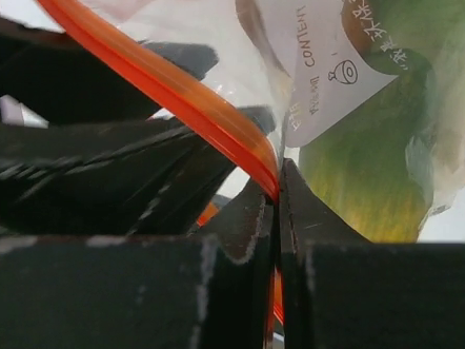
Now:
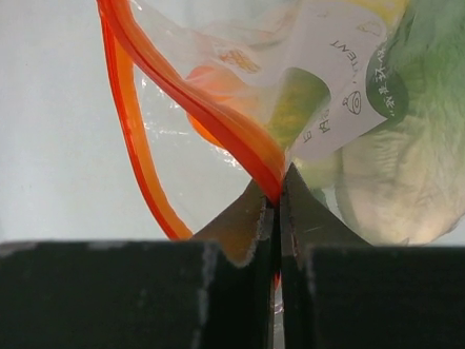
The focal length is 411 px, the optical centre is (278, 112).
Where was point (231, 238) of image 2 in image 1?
on the gripper
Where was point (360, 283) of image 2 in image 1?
on the gripper
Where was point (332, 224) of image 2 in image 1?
on the gripper
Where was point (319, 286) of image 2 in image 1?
on the gripper
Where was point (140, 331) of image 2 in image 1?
on the gripper
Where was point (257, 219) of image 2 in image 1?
on the gripper
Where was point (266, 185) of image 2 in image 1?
on the gripper
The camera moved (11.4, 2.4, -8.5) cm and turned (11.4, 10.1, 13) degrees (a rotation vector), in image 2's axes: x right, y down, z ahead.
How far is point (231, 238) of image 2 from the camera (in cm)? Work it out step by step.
Same point in image 1: it moves with the camera, so can't triangulate
Estimated depth ≈ 7.8 cm
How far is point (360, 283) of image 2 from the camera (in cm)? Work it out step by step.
Same point in image 1: it moves with the camera, so can't triangulate
Estimated depth ≈ 3.1 cm
